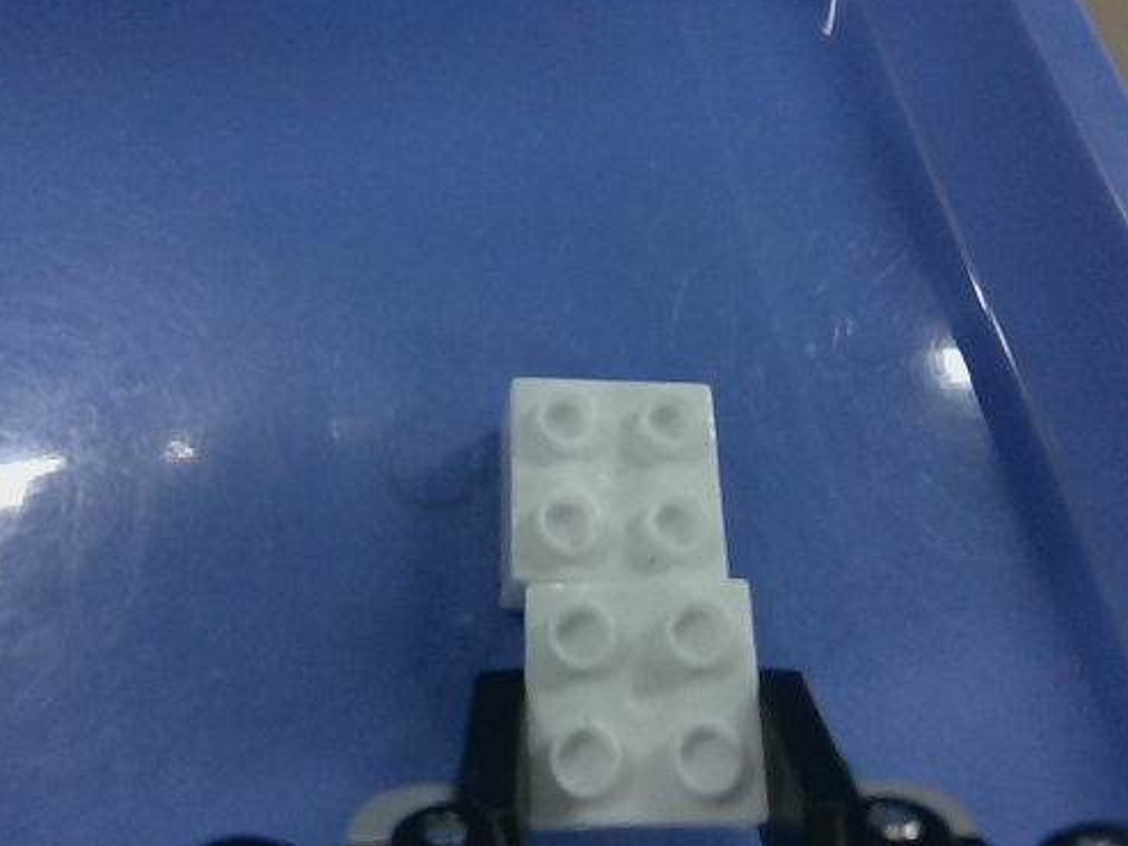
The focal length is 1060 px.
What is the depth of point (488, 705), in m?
0.140
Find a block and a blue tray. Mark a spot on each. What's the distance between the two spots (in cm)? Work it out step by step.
Block: at (639, 668), depth ≈ 14.4 cm
Blue tray: at (259, 136), depth ≈ 20.0 cm
Difference in the image plane ≈ 10.8 cm
Depth difference = 20.0 - 14.4 = 5.6 cm
Total distance = sqrt(difference in the image plane^2 + depth difference^2) = sqrt(10.8^2 + 5.6^2) = 12.2 cm
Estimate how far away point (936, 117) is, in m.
0.214
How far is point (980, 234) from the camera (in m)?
0.204
